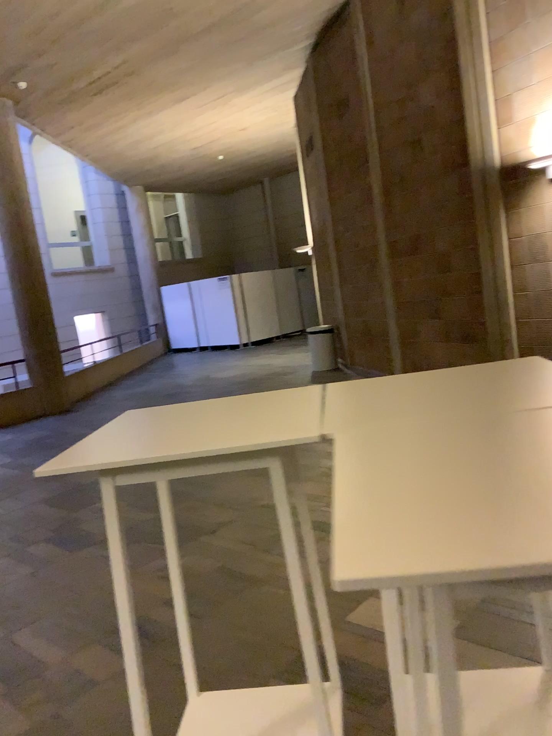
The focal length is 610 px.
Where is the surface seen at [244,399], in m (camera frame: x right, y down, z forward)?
(-0.08, 0.11, 1.64)

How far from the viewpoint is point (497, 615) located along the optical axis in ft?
8.02

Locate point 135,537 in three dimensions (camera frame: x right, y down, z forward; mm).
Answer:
(-946, 1204, 4133)

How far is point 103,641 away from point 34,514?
6.84ft

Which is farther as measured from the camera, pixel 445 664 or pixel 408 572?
pixel 445 664

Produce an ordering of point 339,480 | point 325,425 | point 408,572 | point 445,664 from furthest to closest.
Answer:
1. point 325,425
2. point 339,480
3. point 445,664
4. point 408,572

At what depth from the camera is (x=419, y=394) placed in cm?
140

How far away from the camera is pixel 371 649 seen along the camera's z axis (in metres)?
2.38

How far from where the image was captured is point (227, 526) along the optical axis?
3934 millimetres

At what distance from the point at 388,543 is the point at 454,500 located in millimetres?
137

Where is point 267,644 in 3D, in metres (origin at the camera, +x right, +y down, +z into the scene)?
(-0.03, 1.19, 2.56)

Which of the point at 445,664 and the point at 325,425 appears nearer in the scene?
the point at 445,664

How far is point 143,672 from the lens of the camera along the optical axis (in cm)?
245

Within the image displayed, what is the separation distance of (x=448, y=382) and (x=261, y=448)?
506 mm

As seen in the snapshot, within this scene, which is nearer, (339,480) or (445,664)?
(445,664)

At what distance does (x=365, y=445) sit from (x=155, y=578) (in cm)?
261

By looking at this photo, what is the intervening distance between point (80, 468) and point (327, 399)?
583mm

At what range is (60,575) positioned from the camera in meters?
3.53

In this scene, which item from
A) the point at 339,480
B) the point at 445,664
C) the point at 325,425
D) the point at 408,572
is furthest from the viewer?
the point at 325,425

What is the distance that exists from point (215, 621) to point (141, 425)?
1.65 m

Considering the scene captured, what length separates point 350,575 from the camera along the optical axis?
2.04 ft

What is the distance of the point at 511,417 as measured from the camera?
1.11 metres

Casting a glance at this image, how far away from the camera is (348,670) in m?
2.36
